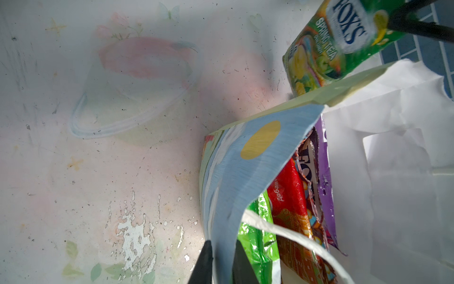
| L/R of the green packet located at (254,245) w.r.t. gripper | right |
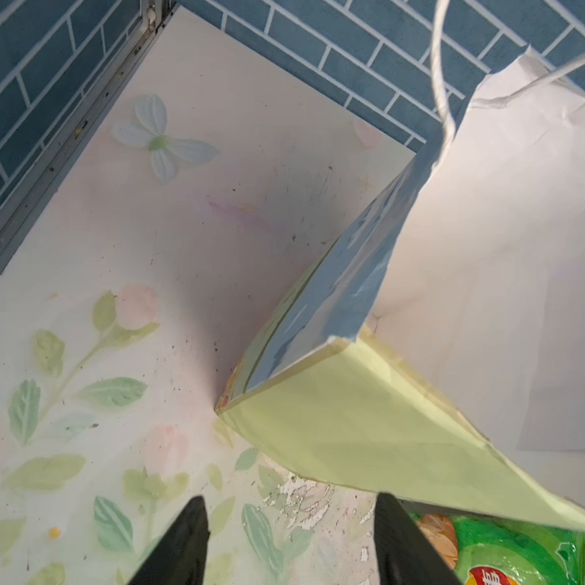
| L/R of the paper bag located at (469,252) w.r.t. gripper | right |
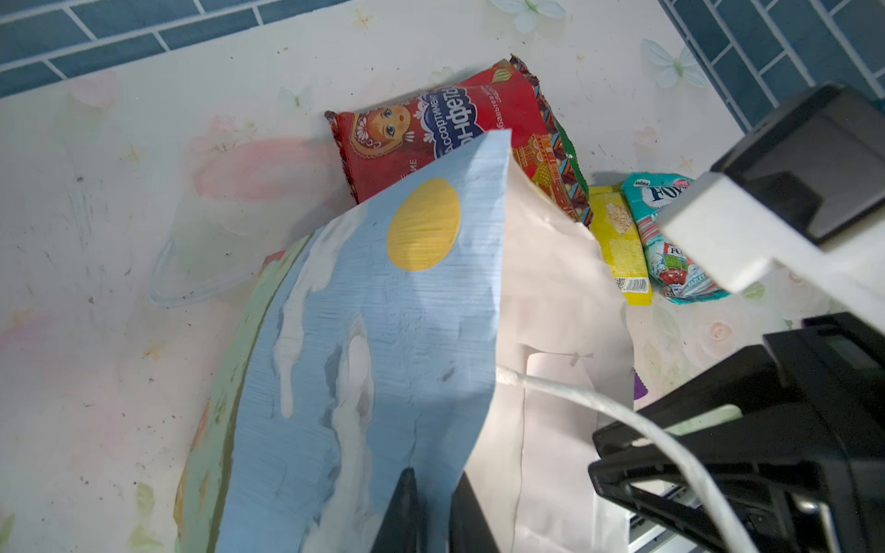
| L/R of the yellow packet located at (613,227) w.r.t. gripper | right |
